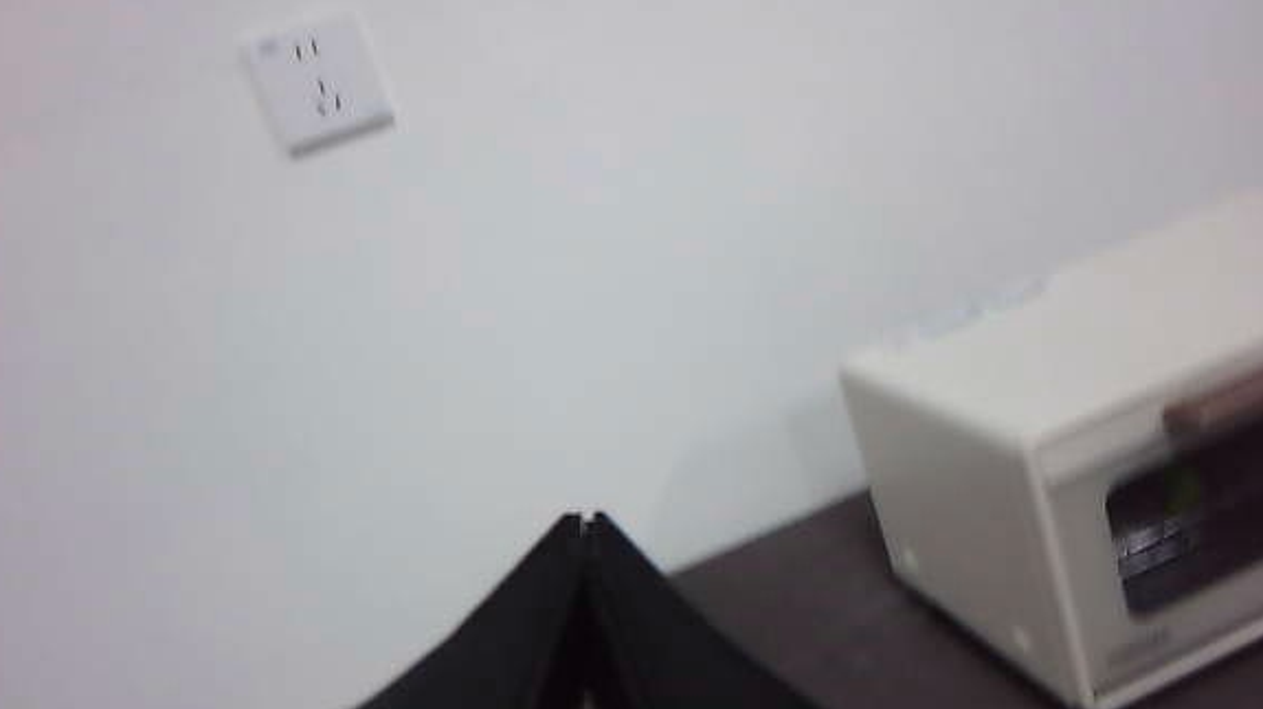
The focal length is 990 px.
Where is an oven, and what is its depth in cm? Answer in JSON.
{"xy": [1062, 499], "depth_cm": 52.0}
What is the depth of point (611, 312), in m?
0.86
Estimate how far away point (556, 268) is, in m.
0.84
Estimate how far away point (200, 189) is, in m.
0.77
